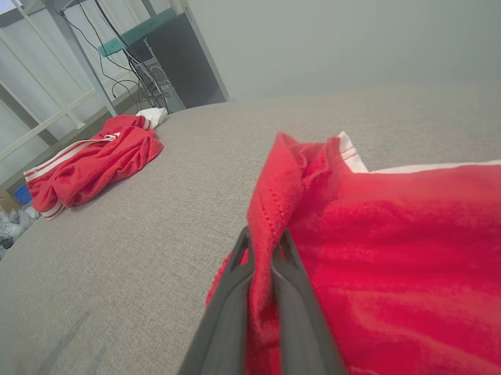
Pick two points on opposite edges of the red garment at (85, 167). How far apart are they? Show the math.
Actual span ≈ 21.0 cm
Edges: (33, 200), (150, 129)
Span in pixels = √((150 − 33)² + (200 − 129)²) = 137 px
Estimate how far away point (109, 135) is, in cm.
41.2
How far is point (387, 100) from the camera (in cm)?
26.8
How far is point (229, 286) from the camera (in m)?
0.074
